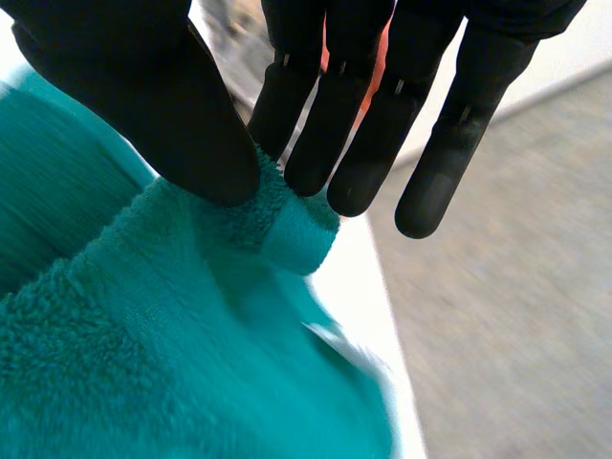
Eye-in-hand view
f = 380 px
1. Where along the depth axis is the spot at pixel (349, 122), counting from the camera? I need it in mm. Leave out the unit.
139
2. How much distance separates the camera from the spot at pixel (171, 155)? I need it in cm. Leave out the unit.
7.6
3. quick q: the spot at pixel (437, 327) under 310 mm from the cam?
No
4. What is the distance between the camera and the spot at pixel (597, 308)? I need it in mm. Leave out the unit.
525
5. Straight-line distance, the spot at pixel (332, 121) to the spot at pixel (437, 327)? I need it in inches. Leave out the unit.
22.6
